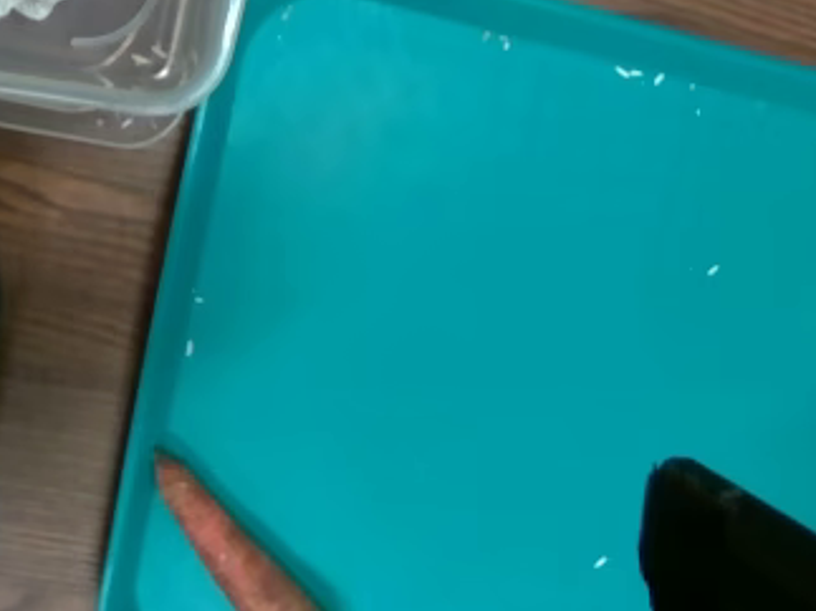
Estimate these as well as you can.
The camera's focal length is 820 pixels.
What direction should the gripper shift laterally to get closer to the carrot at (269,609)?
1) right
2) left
2
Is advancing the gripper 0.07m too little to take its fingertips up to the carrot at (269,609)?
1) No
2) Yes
2
